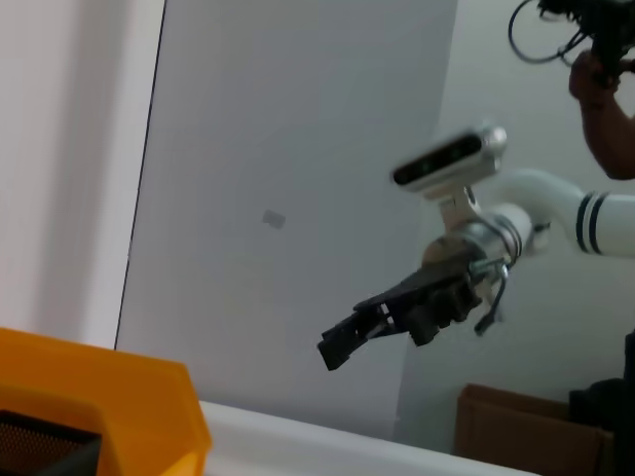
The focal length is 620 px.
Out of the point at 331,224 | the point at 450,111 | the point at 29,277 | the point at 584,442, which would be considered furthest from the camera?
the point at 450,111

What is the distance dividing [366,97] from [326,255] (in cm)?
22.6

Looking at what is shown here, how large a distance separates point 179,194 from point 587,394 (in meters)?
2.365

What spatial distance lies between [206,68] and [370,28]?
9.28 inches

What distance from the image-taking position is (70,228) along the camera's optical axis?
73.4cm

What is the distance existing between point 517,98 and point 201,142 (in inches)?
87.68

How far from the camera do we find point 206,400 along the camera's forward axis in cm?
88.8

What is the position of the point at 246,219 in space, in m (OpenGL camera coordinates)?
(-0.101, 0.026, -0.885)

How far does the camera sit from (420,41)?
0.862m

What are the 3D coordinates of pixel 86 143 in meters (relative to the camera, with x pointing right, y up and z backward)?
(-0.271, 0.111, -0.740)

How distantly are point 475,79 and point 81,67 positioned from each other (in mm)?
2357

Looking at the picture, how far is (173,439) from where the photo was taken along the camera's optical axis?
0.530 metres

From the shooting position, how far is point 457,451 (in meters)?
2.621

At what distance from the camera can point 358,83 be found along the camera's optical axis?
2.851ft

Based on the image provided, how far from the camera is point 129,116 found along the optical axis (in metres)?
0.835

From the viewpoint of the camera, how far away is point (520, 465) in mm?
2511

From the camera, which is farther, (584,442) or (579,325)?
(579,325)

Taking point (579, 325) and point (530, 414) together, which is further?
point (579, 325)

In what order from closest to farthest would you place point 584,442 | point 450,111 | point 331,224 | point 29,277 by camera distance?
point 29,277, point 331,224, point 584,442, point 450,111

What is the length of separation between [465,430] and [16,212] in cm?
230.7

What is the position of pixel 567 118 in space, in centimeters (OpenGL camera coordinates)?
(109.9, 52.5, -279.1)

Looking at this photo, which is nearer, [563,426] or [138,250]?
[138,250]

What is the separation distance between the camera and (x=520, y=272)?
286.9 centimetres
